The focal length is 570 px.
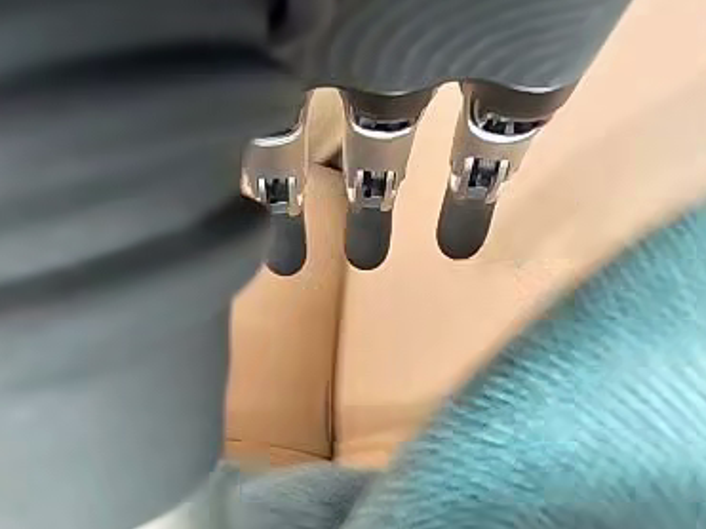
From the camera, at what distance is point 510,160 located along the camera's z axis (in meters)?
0.137

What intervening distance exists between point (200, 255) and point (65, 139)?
0.050ft

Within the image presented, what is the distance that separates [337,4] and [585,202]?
0.364ft

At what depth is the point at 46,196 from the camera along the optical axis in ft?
0.151

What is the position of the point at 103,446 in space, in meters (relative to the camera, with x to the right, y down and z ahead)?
(-0.024, 0.017, 0.052)

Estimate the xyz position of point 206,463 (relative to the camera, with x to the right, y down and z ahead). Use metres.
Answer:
(-0.016, 0.022, 0.062)

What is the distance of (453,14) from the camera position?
7.8 cm

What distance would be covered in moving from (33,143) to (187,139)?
0.013 metres

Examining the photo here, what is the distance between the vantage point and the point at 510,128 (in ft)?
0.411

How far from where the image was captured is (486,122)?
12.6cm

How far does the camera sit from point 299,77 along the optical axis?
0.236 ft

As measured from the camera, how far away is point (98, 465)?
0.053m

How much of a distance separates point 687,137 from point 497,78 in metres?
0.081

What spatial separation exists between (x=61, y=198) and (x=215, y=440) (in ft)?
0.103

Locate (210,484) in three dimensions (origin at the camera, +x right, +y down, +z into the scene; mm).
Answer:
(-16, 25, 63)

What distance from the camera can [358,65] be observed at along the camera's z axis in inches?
3.35

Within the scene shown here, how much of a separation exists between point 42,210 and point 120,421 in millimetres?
21

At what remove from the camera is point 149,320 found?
0.052 meters
